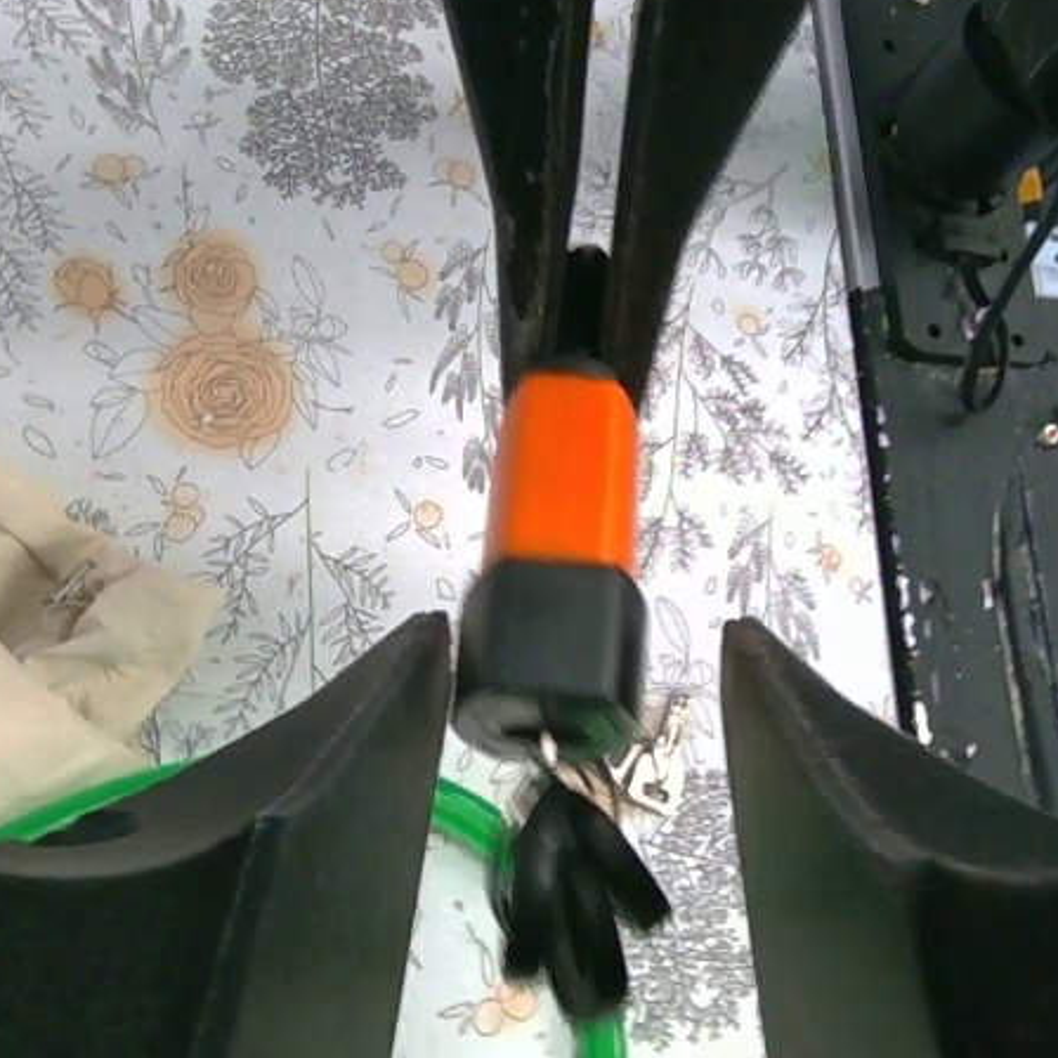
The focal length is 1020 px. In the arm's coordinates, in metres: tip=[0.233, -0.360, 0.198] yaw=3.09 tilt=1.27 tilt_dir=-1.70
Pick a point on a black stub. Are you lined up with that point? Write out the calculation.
Black stub: pixel (549, 648)
Going straight down, the gripper lands at: (585, 632)
Error right in the picture ≈ -0.012 m
Error up in the picture ≈ -0.012 m
Picture right, in the arm's axes = (cos(yaw), sin(yaw)) = (cos(3.09), sin(3.09)) = (-0.999, 0.052)
Picture up, in the arm's axes = (-sin(yaw), cos(yaw)) = (-0.052, -0.999)
Move = error right × picture right + error up × picture up = -0.012 × (-0.999, 0.052) + (-0.012) × (-0.052, -0.999) = (0.013, 0.011) m
New position = tip + move = (0.233, -0.360) + (0.013, 0.011) = (0.246, -0.349) m
Distance to move = √(0.013² + 0.011²) = 0.017 m
Lined up (within 0.02 m)? 0.017 < 0.02, so yes
